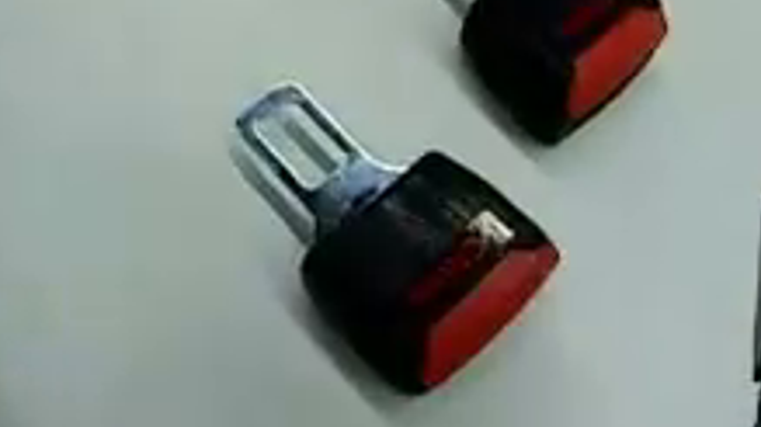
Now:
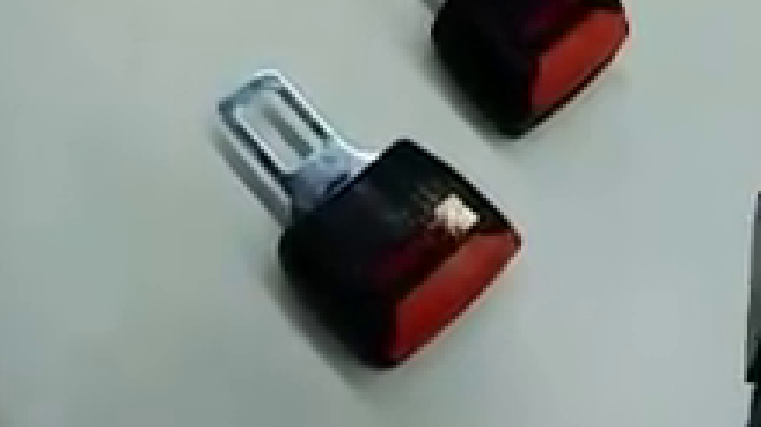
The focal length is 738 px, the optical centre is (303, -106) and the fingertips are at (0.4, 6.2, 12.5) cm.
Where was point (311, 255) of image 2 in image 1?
[336, 275]
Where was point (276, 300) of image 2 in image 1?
[300, 321]
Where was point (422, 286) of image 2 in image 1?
[455, 307]
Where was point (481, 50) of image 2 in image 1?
[514, 54]
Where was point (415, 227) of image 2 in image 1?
[447, 245]
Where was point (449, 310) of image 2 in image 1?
[484, 332]
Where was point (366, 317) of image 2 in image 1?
[396, 340]
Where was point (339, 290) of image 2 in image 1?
[367, 312]
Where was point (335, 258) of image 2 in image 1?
[362, 278]
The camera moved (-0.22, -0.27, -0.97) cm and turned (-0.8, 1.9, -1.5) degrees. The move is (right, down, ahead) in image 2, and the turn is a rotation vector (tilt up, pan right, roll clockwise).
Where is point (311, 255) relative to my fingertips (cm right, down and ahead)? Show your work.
In image 1: (336, 275)
Lens distortion: too large to triangulate
Depth ≈ 16.5 cm
Right of the camera ≈ 0.2 cm
Down from the camera ≈ 8.8 cm
From the fingertips = (right, down, depth) - fingertips = (0.2, 8.8, 16.5) - (0.4, 6.2, 12.5) = (-0.2, 2.6, 4.0) cm
Between the fingers? no
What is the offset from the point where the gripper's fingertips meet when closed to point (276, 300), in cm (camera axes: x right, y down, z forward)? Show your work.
In image 1: (300, 321)
Lens distortion: significant, but it mostly cancels in the depth
Without the rotation = (300, 321) rotated by (0.8, -1.9, 1.5) degrees = (265, 307)
Parallax in x = 265 - 276 = -11 px
Pixels from centre = 265 - 303 = -38 px
Depth = (focal length × move right - pixels from centre × move ahead) / parallax = (738 × (-0.22) - (-38) × (-0.97)) / (-11) = (-162.36 - 36.86) / (-11) = -199.22 / (-11) = 18.1 cm
Right of the camera ≈ -0.8 cm
Down from the camera ≈ 11.2 cm
From the fingertips = (right, down, depth) - fingertips = (-0.8, 11.2, 18.1) - (0.4, 6.2, 12.5) = (-1.2, 5.0, 5.6) cm
Between the fingers? no
